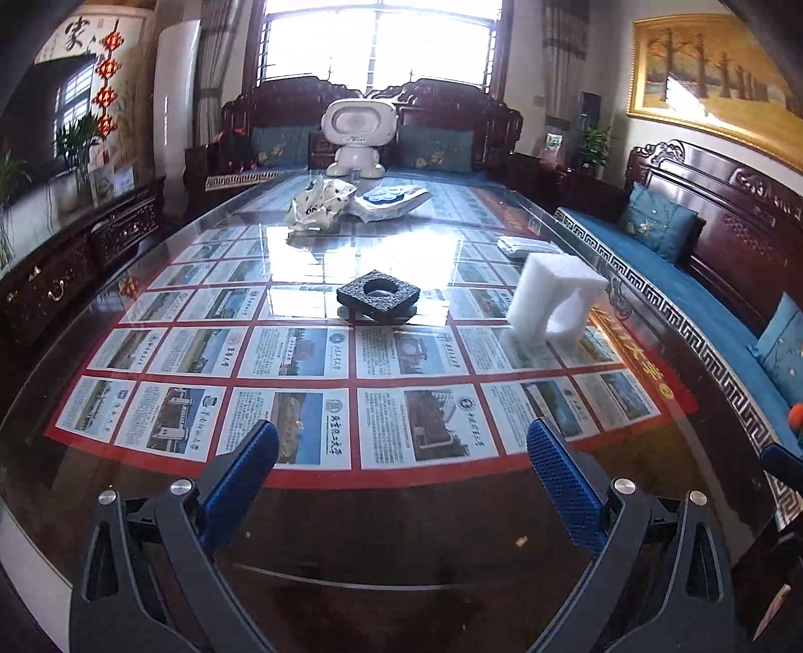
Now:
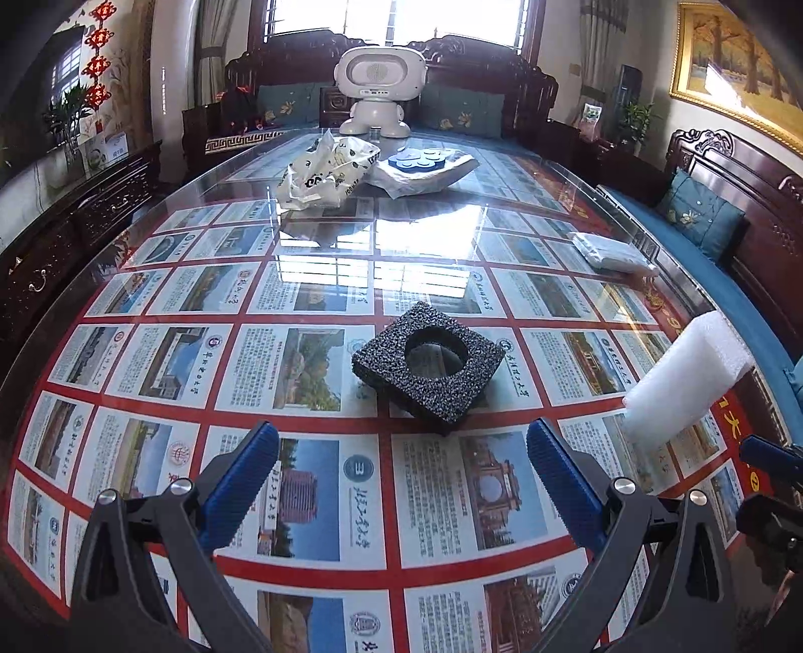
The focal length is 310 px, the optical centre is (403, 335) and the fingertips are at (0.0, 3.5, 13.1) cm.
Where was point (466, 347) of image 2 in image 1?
[397, 287]
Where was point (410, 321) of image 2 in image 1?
[367, 277]
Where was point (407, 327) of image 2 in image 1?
[366, 279]
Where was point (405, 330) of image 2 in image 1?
[364, 280]
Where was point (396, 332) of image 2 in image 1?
[359, 281]
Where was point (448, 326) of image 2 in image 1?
[388, 278]
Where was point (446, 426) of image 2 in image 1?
[383, 320]
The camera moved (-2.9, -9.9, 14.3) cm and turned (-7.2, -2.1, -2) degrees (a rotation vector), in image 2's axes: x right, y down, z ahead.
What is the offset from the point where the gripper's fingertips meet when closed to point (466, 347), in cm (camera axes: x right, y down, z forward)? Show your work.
In image 1: (397, 287)
Lens distortion: small
With the camera's turn undone = (397, 287) rotated by (7.2, 2.1, 2) degrees = (411, 246)
Shift in y = 246 - 347 = -101 px
Pixels from centre = 246 - 335 = -89 px
Depth = (focal length · move down - pixels from centre · move ahead) / shift = (310 · (-9.9) - (-89) · 14.3) / (-101) = (-3069 - (-1272.7)) / (-101) = -1796.3 / (-101) = 17.8 cm
Right of the camera = (x - centre x) · depth / focal length = (466 - 403) · 17.8 / 310 = 3.6 cm
Down from the camera = (y - centre y) · depth / focal length = (347 - 335) · 17.8 / 310 = 0.7 cm
From the fingertips = (right, down, depth) - fingertips = (3.6, 0.7, 17.8) - (0.0, 3.5, 13.1) = (3.6, -2.8, 4.7) cm
Between the fingers? no
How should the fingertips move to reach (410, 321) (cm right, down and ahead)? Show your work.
In image 1: (367, 277)
Lens distortion: small
With the camera's turn undone = (367, 277) rotated by (7.2, 2.1, 2) degrees = (380, 235)
Shift in y = 235 - 321 = -86 px
Pixels from centre = 235 - 335 = -100 px
Depth = (focal length · move down - pixels from centre · move ahead) / shift = (310 · (-9.9) - (-100) · 14.3) / (-86) = (-3069 - (-1430)) / (-86) = -1639 / (-86) = 19.1 cm
Right of the camera = (x - centre x) · depth / focal length = (410 - 403) · 19.1 / 310 = 0.4 cm
Down from the camera = (y - centre y) · depth / focal length = (321 - 335) · 19.1 / 310 = -0.9 cm
From the fingertips = (right, down, depth) - fingertips = (0.4, -0.9, 19.1) - (0.0, 3.5, 13.1) = (0.4, -4.4, 6.0) cm
Between the fingers? no
